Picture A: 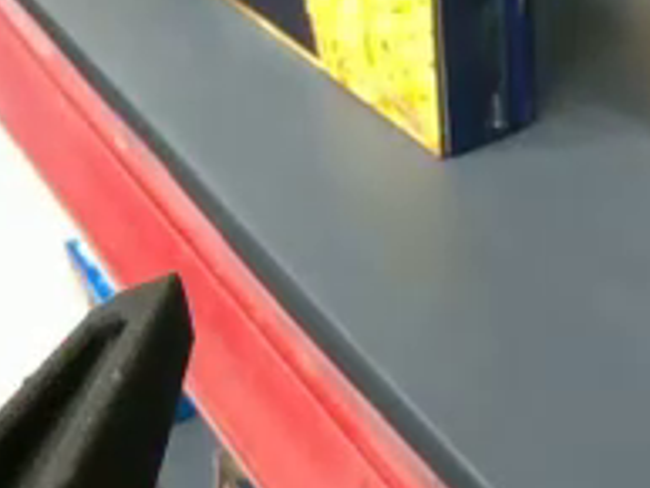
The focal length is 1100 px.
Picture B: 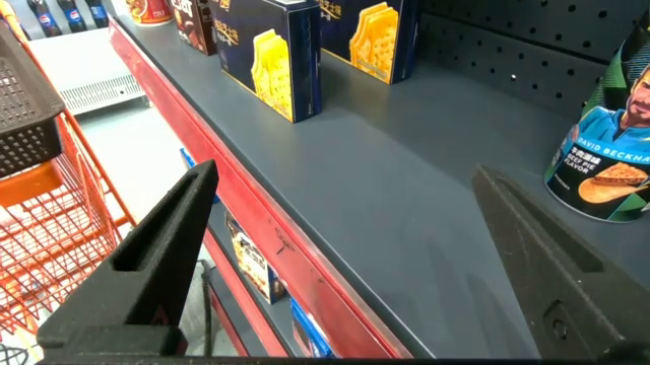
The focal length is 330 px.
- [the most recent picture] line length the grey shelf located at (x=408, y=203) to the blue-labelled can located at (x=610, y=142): 122 millimetres
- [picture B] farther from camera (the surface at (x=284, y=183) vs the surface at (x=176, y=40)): The surface at (x=176, y=40)
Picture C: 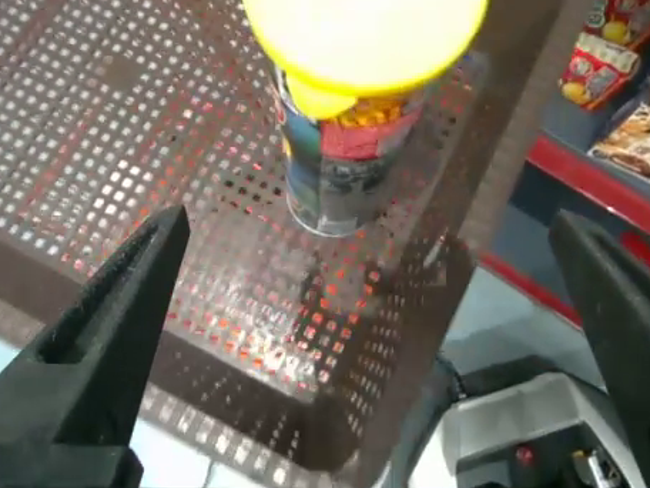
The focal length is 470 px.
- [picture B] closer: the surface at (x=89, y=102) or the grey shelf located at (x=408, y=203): The grey shelf located at (x=408, y=203)
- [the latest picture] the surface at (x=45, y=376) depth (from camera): 77 millimetres
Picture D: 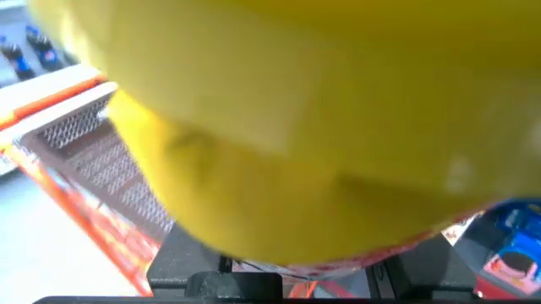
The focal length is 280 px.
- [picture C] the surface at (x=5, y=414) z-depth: 71 millimetres
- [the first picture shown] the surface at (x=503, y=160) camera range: 310 millimetres
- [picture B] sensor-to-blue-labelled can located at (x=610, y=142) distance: 192 millimetres
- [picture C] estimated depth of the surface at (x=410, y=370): 250 millimetres
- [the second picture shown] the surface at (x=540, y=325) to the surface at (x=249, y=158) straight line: 233 millimetres
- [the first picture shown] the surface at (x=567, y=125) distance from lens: 318 millimetres
